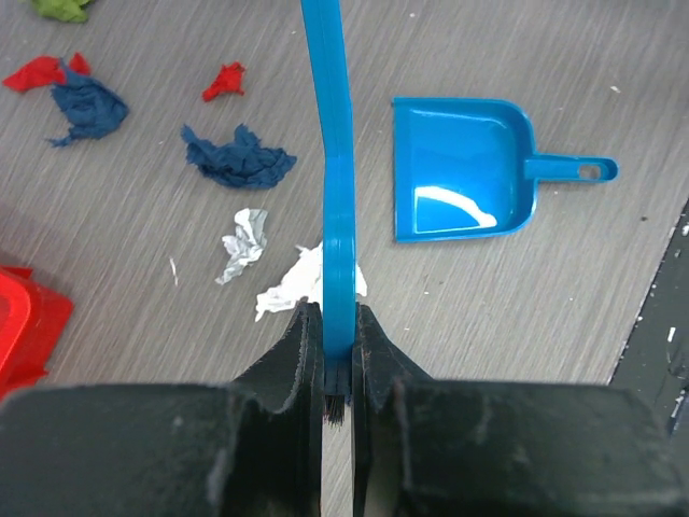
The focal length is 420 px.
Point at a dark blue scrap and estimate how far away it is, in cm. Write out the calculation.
Location: (240, 159)
Edge pixels: (216, 181), (248, 129)
Span in pixels = √((248 - 216)² + (181 - 129)²) = 61 px
Physical span ≈ 5.2 cm
Depth = focal length · physical span / span in pixels = 420 · 5.2 / 61 = 35.8 cm
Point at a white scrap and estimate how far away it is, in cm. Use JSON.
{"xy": [290, 287], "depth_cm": 33.8}
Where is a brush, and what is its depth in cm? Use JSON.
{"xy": [336, 163], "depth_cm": 10.8}
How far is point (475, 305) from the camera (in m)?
0.357
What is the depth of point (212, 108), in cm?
36.9
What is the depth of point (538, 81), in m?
0.375
